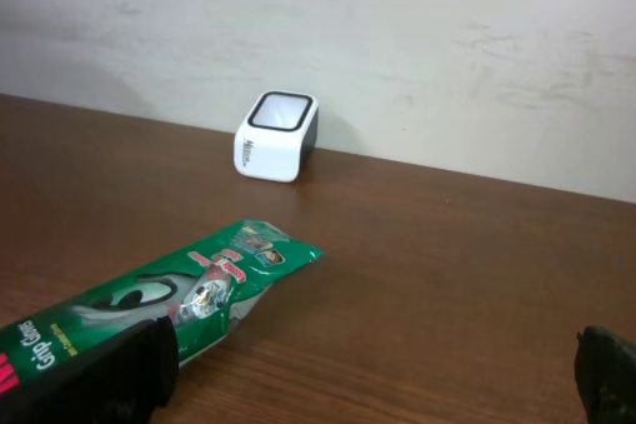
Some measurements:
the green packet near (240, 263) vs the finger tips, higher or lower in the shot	Higher.
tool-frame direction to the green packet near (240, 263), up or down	Down.
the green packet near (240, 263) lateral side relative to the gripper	Left.
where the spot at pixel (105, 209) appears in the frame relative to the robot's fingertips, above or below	Above.
